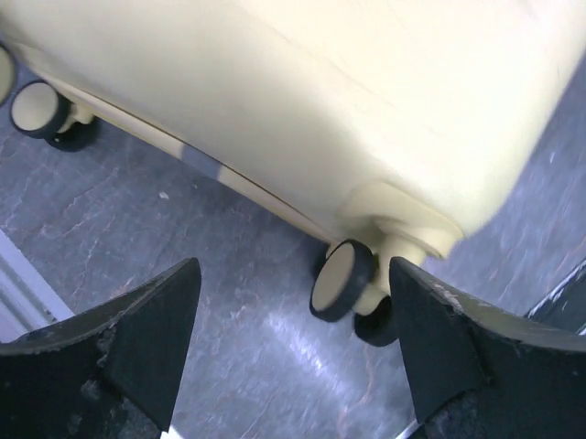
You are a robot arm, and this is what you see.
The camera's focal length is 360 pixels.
The actual distance between the surface at (322,186) and the surface at (179,296) is close to 10 cm.
The surface at (322,186) appears at a camera distance of 19 cm.
In this image, the surface at (477,125) is behind the surface at (179,296) by roughly 6 cm.
The distance separating the surface at (54,413) and the surface at (354,255) is roughly 16 cm.
Of the surface at (54,413) and the surface at (320,138), the one farther from the camera is the surface at (320,138).
In camera coordinates, the surface at (354,255) has a depth of 20 cm.
Measured from the camera, the surface at (493,265) is 43 cm away.
